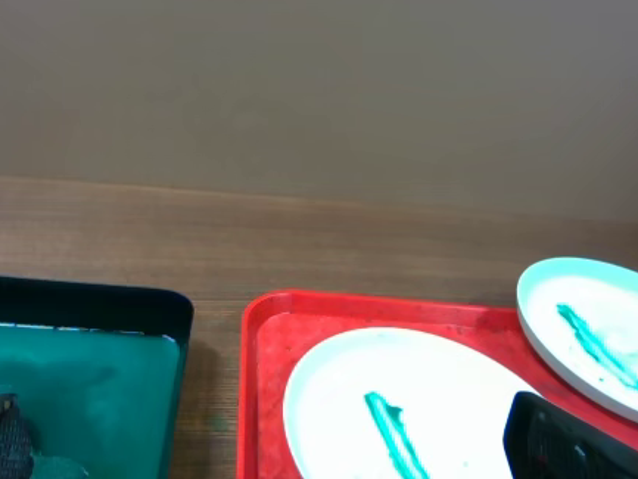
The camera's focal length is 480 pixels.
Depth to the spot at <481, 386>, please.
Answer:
Approximately 35.8 cm.
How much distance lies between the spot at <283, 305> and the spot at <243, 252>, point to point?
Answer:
It comes to 10.5 cm.
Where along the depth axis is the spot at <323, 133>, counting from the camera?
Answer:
Around 59.8 cm.
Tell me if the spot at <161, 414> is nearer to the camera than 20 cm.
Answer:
No.
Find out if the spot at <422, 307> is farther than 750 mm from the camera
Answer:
No.
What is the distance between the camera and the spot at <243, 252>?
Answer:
About 48.5 cm from the camera.
